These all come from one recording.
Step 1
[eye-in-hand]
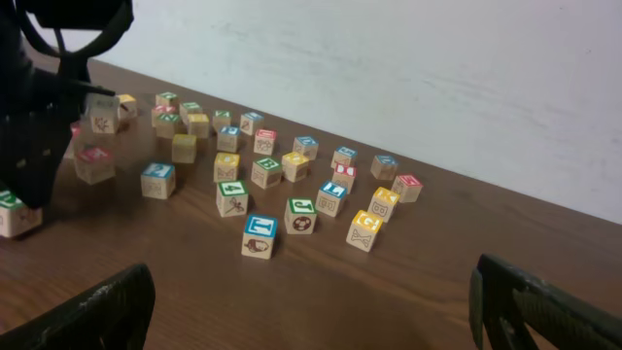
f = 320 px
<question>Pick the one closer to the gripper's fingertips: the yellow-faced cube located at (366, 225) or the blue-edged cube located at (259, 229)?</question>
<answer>blue-edged cube</answer>
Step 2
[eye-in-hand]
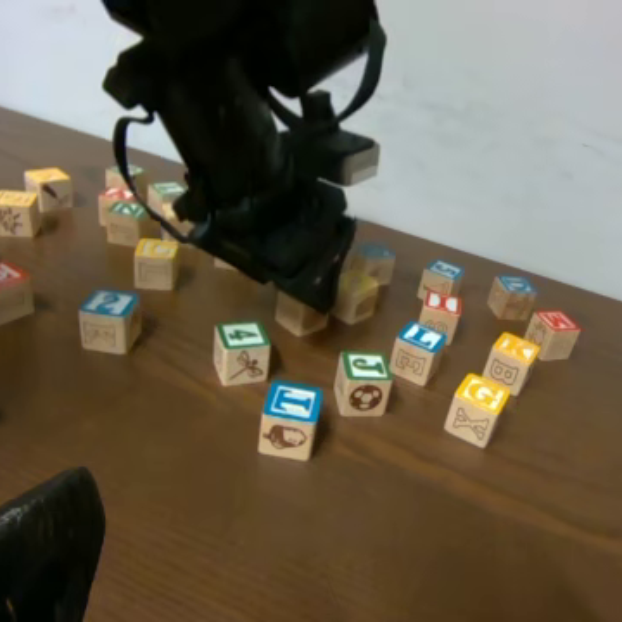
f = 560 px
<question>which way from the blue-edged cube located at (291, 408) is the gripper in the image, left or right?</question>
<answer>right</answer>
